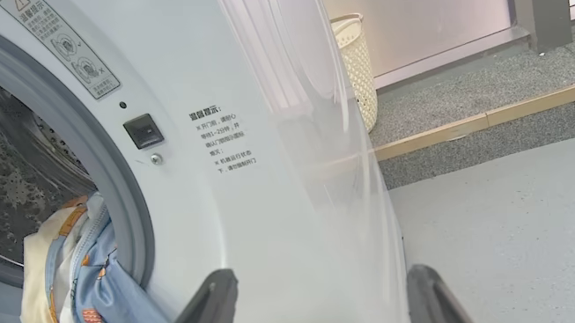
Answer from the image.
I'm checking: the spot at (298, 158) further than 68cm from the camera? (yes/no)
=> No
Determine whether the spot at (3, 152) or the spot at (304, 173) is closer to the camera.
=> The spot at (304, 173)
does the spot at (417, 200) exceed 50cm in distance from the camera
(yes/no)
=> Yes
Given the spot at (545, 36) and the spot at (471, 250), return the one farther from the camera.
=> The spot at (545, 36)
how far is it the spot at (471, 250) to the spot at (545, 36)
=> 61.5cm
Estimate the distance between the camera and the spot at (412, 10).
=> 115.8cm
